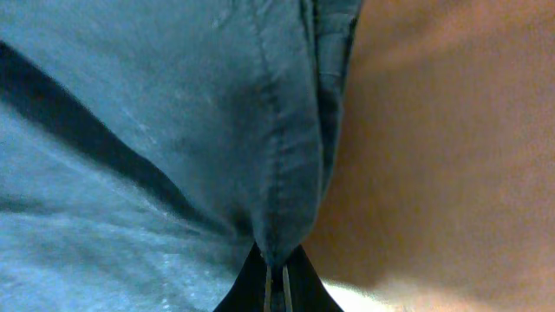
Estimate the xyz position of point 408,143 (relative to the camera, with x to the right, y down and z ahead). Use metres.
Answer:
(0.044, -0.004, 0.092)

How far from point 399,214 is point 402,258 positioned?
1.5cm

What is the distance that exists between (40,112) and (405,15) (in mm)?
142

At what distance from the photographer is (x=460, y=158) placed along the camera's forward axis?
0.09m

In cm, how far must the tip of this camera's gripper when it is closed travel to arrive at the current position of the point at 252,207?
1.9

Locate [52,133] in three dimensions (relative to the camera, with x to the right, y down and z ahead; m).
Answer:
(-0.090, -0.009, 0.113)

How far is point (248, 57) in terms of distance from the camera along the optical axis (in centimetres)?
9.7

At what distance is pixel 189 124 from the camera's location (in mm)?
105

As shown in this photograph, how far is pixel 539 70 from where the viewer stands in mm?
83

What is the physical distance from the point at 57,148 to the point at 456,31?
152 mm

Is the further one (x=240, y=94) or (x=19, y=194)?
(x=19, y=194)

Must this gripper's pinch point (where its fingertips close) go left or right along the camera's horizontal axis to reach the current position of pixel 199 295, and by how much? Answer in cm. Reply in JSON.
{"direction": "left", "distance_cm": 3.0}

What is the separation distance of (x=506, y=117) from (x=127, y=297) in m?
0.16

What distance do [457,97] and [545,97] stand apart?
0.078ft

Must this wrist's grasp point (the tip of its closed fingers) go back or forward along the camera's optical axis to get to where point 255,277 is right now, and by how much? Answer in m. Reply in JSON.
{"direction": "back", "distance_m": 0.027}

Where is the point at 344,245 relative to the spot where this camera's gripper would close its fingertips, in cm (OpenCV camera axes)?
(2.5, -0.3, 0.4)

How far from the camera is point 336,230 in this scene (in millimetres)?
99

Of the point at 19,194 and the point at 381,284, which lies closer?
the point at 381,284

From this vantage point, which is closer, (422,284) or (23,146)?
(422,284)

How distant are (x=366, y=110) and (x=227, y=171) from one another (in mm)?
53

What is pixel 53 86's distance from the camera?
0.11m

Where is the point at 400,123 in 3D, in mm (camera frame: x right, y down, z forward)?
(41, -10, 92)

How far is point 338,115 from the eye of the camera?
0.309 feet

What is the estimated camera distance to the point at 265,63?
0.10m

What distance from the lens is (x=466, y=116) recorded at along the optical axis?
0.09 metres
